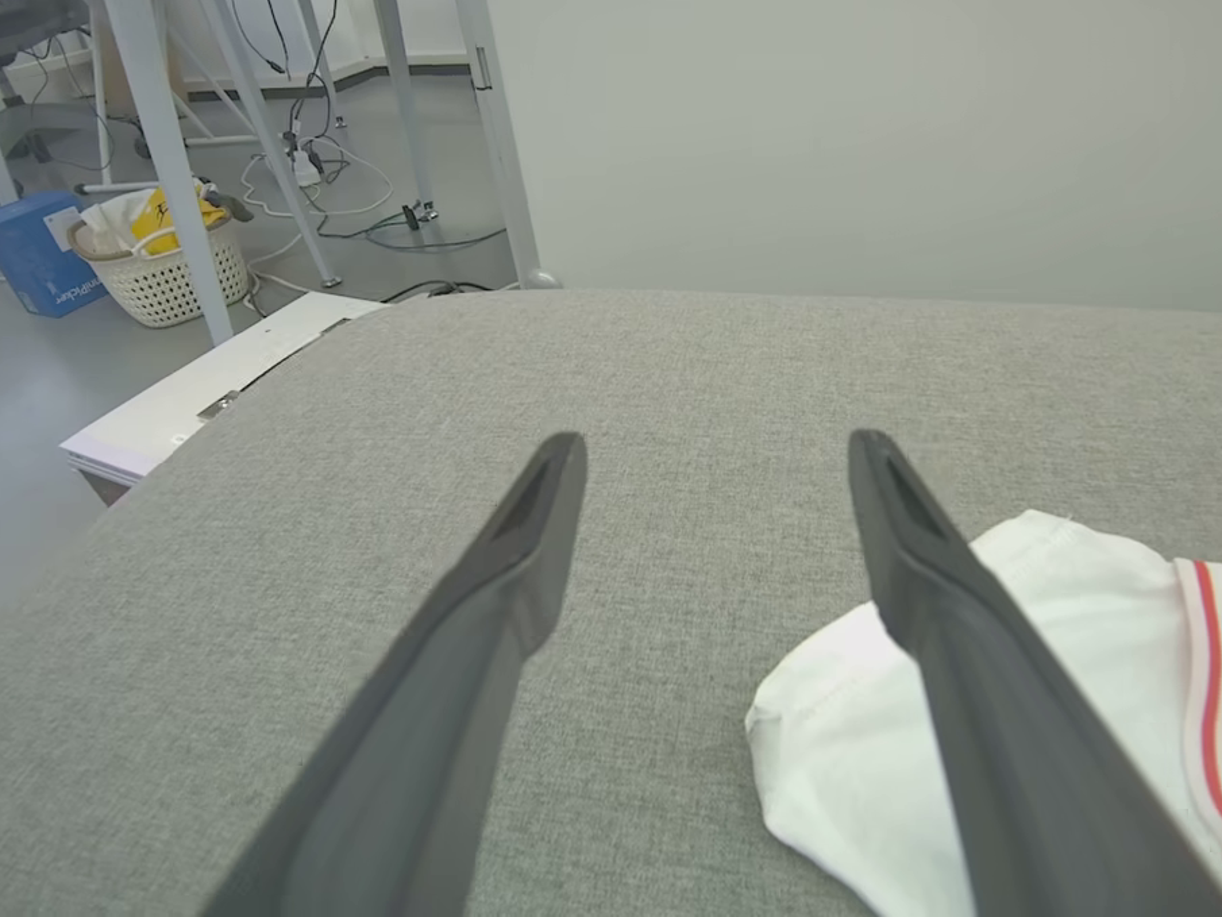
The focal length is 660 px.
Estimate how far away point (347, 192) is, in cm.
169.9
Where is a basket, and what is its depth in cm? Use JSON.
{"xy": [147, 284], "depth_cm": 113.1}
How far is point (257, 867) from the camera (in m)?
0.05
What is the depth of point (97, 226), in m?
1.17
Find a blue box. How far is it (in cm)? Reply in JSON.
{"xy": [22, 230], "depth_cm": 113.5}
